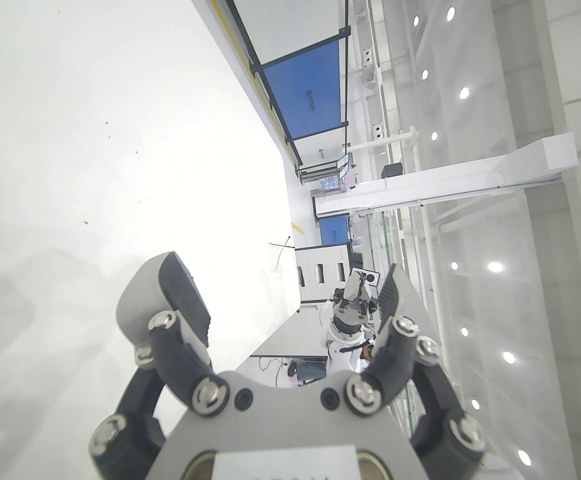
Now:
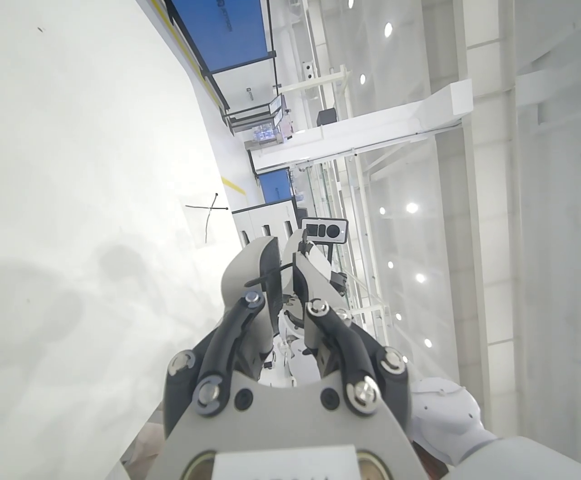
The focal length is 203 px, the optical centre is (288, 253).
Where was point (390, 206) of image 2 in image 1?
[465, 261]
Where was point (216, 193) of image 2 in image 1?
[289, 236]
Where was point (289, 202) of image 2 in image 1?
[344, 246]
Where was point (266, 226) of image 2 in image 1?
[319, 265]
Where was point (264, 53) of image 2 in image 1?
[338, 123]
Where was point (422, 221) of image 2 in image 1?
[510, 283]
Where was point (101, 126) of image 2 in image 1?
[239, 197]
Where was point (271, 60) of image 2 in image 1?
[344, 127]
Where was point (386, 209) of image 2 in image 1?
[459, 264]
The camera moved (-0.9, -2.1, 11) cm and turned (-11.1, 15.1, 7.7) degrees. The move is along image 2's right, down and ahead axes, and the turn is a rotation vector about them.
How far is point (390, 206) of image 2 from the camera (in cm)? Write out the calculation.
Same point in image 1: (465, 261)
Lens distortion: small
With the camera's turn undone = (465, 261) rotated by (11.1, -15.1, -7.7) degrees = (387, 206)
Shift in x = 387 - 390 = -3 px, too small to triangulate
Depth ≈ 419.5 cm
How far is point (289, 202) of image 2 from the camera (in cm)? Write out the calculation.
Same point in image 1: (344, 246)
Lens distortion: small
With the camera's turn undone = (344, 246) rotated by (11.1, -15.1, -7.7) degrees = (286, 203)
Shift in x = 286 - 289 = -3 px, too small to triangulate
Depth ≈ 113.0 cm
